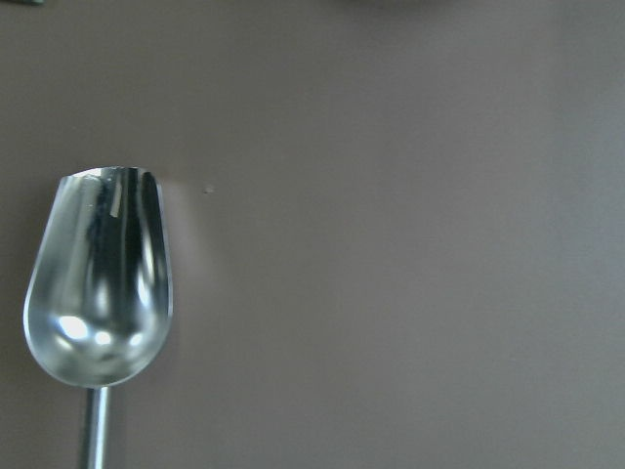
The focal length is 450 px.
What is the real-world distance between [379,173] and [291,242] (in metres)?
0.076

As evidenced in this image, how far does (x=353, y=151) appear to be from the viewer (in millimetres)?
305

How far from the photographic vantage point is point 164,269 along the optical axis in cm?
31.0

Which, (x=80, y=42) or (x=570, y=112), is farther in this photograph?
(x=80, y=42)

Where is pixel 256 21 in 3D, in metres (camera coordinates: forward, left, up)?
(0.304, 0.039, 0.142)

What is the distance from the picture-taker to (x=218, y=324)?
0.320 m

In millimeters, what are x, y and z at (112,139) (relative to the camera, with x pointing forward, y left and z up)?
(317, 141, 66)

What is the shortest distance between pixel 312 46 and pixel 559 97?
0.163 metres

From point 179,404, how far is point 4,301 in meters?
0.149

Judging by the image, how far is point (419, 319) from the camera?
308 millimetres

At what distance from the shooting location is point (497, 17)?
0.944 feet

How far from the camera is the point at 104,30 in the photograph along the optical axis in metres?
0.312

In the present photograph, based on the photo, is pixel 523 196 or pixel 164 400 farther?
pixel 164 400

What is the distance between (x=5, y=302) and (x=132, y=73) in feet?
0.627

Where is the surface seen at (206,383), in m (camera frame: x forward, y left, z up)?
(0.323, 0.077, -0.108)

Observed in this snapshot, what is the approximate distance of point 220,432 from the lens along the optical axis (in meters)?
0.324

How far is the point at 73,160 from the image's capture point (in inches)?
12.58

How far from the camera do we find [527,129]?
291 millimetres

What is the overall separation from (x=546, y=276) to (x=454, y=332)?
0.071 m

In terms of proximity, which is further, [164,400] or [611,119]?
[164,400]

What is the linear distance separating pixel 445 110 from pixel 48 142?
0.909 feet
